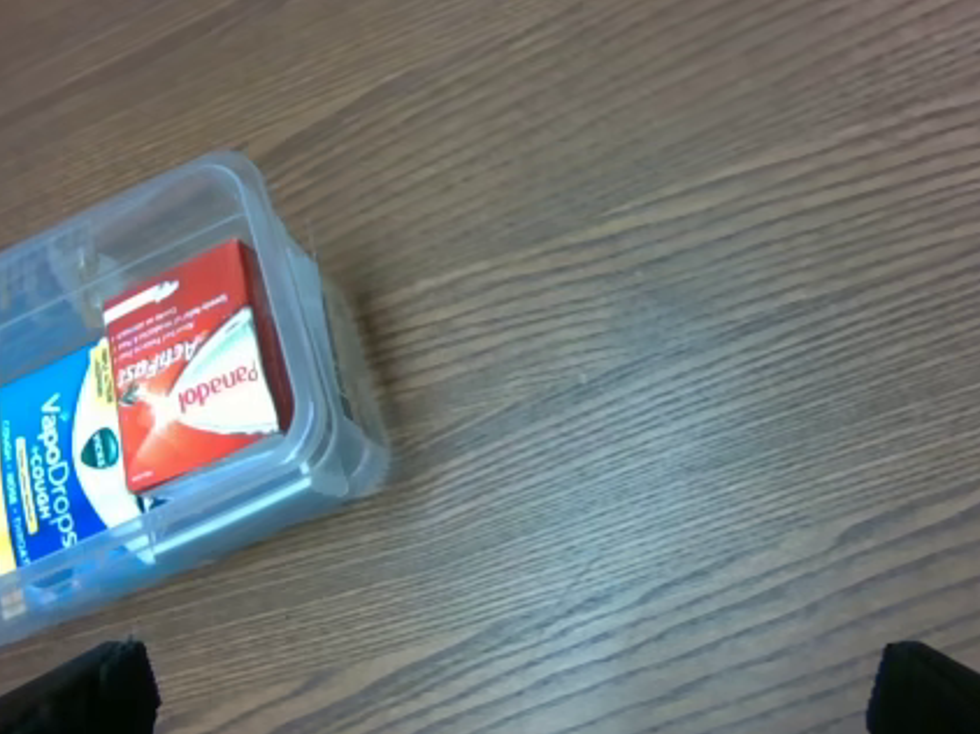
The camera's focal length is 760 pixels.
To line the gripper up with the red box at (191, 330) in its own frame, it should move 126 mm left and 26 mm down.
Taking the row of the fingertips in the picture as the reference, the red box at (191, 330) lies above it.
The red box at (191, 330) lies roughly 250 mm from the fingertips.
